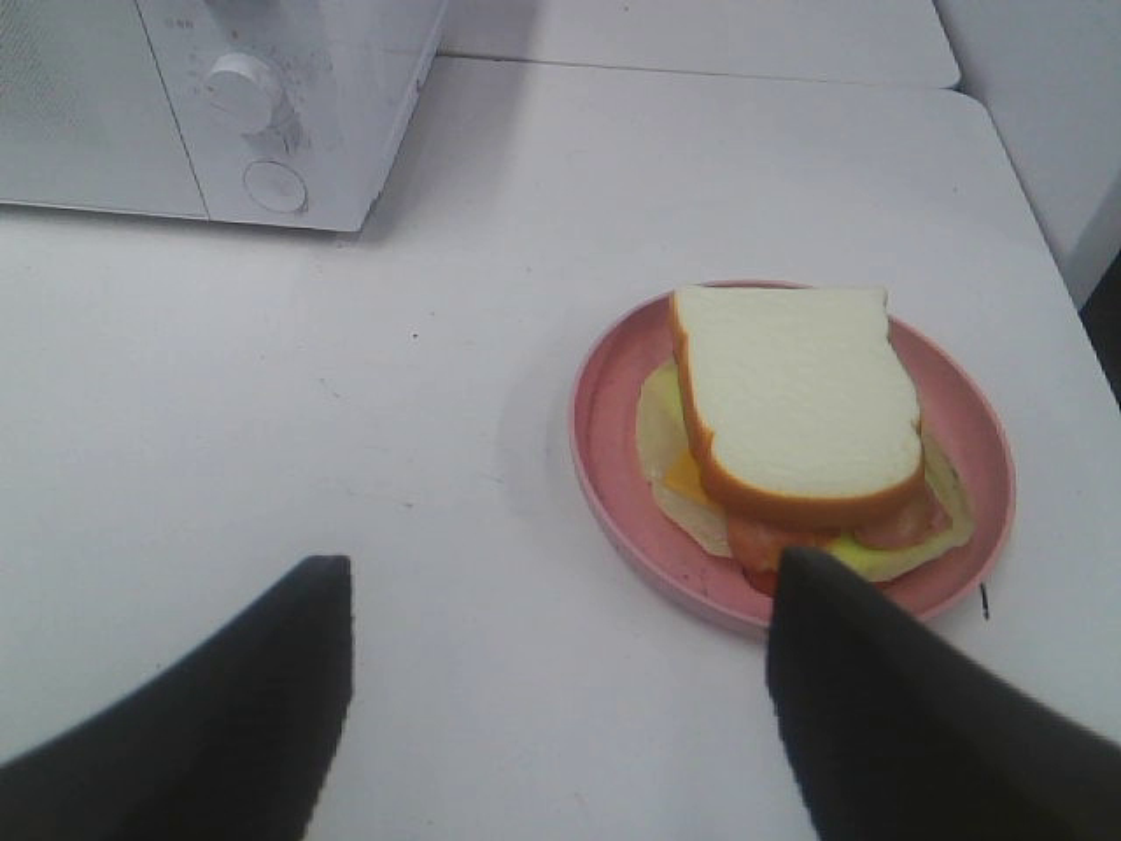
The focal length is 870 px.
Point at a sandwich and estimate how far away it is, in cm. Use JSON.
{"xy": [780, 433], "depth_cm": 38.6}
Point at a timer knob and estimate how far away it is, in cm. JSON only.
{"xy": [247, 95], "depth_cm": 44.0}
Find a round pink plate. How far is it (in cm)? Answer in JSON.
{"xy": [706, 582], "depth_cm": 39.1}
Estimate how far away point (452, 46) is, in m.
0.71
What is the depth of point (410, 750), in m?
0.35
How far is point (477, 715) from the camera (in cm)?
35.8
